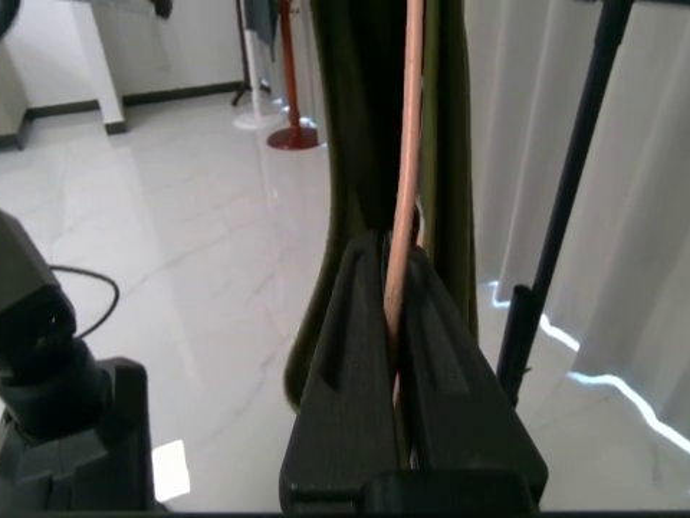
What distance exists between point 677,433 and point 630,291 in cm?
41.5

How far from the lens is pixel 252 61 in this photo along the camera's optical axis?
144.45 inches

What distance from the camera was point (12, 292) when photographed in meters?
0.38

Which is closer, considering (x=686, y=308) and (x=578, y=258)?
(x=686, y=308)

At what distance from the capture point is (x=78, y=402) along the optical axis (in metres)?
0.46

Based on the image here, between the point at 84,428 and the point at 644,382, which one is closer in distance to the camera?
the point at 84,428

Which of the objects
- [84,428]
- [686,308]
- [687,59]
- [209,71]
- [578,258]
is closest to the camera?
[84,428]

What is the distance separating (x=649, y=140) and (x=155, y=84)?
3811 mm

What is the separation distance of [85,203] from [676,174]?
2.60 m

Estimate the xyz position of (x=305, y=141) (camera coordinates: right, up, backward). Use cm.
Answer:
(-25.7, 77.3, -306.1)

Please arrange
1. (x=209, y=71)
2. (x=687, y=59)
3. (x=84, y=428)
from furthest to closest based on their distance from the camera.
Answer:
(x=209, y=71) > (x=687, y=59) > (x=84, y=428)

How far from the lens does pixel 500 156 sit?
5.105 ft

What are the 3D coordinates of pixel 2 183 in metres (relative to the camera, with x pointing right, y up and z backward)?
(-2.061, 0.454, -2.765)

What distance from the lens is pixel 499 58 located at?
1423 mm

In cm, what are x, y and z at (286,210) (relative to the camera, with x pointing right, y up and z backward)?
(-28.8, 24.3, -233.2)

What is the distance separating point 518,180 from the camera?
1550 millimetres

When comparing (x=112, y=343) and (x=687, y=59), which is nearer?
(x=687, y=59)

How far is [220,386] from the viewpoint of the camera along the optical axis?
1439 mm

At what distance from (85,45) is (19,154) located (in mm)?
895

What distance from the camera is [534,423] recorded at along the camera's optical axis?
133.7 cm

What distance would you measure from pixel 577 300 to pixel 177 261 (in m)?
1.56

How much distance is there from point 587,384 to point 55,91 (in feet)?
13.20

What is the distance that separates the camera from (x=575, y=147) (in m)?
0.52
